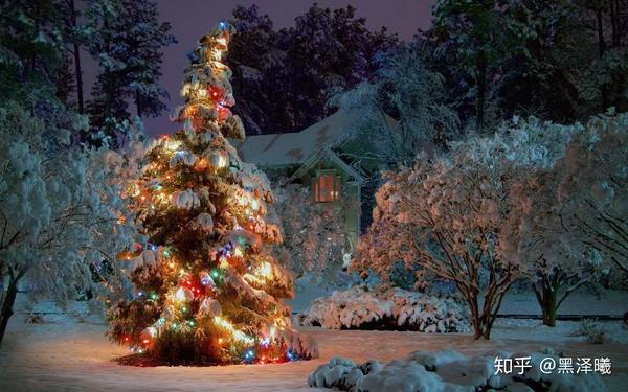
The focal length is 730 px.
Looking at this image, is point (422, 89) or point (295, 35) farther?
point (295, 35)

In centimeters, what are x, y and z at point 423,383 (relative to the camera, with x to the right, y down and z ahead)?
(128, 219, 858)

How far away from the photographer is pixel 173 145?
1570 cm

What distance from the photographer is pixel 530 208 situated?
13516 mm

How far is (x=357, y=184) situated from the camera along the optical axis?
3956 centimetres

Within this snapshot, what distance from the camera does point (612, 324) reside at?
22.8m

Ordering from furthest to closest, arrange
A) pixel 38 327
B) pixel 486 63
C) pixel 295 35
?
pixel 295 35, pixel 486 63, pixel 38 327

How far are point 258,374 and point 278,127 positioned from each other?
4337cm

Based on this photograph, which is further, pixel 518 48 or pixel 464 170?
pixel 518 48

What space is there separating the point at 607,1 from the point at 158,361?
99.3 ft

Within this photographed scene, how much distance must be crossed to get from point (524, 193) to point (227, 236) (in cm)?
592

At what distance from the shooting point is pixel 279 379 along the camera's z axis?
1175 centimetres

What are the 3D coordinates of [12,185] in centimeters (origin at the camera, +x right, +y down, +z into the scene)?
(-443, -15, 1077)

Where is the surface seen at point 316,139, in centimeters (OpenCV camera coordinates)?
(15, -331, 4297)

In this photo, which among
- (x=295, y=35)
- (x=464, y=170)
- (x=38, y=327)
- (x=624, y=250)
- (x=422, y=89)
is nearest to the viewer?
(x=624, y=250)

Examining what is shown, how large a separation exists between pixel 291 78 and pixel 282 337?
4143cm

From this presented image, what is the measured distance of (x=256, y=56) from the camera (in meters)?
54.9

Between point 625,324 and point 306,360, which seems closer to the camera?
point 306,360

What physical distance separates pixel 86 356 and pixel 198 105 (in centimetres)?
600

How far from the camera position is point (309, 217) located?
3409 cm

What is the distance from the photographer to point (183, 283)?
49.0 feet

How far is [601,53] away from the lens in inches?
1435

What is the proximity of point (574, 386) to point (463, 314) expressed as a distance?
1422 centimetres
